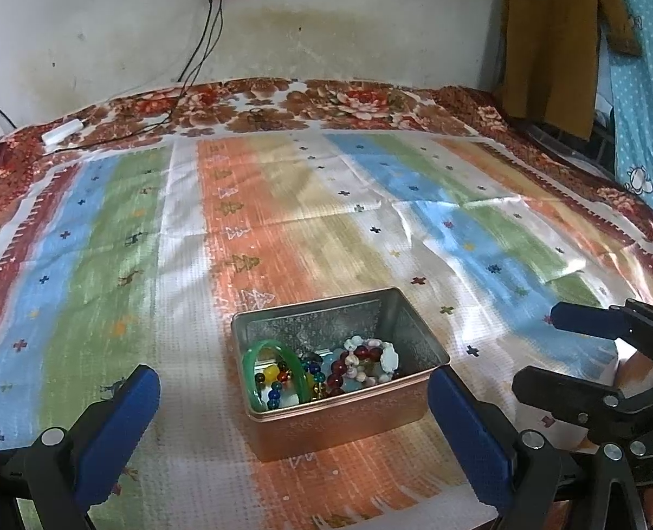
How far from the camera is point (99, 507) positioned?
14.2 cm

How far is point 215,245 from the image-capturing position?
40.8cm

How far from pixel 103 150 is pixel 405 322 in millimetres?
815

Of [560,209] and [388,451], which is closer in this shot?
[388,451]

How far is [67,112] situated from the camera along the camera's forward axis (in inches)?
31.77

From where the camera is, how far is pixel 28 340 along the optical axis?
0.240 metres

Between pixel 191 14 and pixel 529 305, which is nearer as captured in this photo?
pixel 529 305

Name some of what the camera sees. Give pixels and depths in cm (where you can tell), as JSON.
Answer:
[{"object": "metal tin", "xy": [335, 396]}, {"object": "striped bedspread", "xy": [190, 222], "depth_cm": 44.7}, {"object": "green bangle", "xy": [274, 358]}]

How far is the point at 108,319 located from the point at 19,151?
857 mm

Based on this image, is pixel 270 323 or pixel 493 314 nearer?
pixel 270 323

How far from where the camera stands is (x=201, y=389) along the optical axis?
245 mm

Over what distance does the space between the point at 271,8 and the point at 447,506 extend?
1.252 m

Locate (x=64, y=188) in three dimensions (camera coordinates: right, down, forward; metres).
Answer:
(-0.533, -0.167, 0.516)

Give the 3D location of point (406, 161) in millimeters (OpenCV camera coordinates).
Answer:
(183, -233, 715)

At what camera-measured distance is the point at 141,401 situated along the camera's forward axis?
0.087m

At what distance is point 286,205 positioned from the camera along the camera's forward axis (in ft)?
1.645

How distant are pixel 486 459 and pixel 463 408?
0.063 feet

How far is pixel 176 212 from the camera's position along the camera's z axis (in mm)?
465
